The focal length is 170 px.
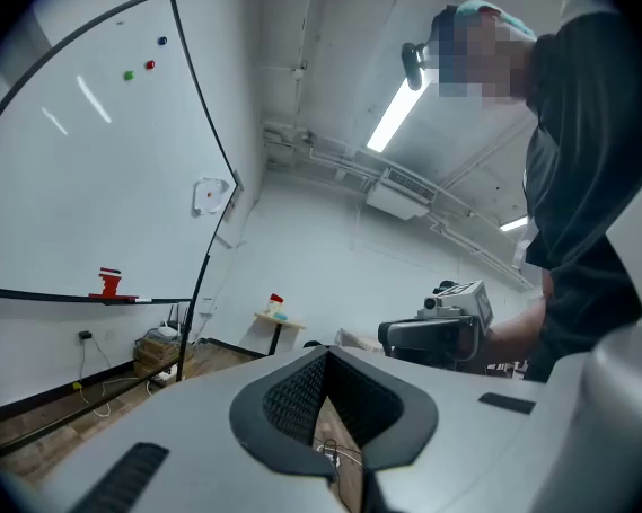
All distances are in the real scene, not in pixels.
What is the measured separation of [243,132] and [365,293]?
9.307ft

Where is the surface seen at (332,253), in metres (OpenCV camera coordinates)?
(0.185, -0.056, 2.785)

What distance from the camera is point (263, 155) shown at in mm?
2425

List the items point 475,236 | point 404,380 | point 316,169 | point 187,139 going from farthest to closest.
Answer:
point 475,236 → point 316,169 → point 187,139 → point 404,380

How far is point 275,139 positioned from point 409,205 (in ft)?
7.696

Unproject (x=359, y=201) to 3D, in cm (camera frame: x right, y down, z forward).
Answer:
(72.0, -105.0, 309.4)

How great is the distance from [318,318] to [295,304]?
422mm

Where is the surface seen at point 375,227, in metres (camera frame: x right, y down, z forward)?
(1.000, -0.548, 3.043)

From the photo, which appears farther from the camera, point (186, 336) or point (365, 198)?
point (365, 198)

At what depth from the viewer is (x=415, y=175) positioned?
216.9cm

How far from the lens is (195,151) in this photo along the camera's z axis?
639 millimetres

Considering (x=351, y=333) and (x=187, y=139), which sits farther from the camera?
(x=351, y=333)

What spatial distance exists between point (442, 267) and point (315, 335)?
116.80 inches

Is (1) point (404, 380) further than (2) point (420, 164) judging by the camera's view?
No

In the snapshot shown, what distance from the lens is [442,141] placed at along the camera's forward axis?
1.761m

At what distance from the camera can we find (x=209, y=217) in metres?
0.961

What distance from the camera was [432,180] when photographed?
250.2 cm

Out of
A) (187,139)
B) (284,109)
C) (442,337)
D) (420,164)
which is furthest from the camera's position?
(420,164)

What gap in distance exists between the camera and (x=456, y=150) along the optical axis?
1.791 m

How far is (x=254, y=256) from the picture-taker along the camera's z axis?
8.347 ft

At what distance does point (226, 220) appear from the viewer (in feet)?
6.589

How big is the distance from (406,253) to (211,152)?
3259 mm

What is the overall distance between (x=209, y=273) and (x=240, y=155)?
153.1 centimetres
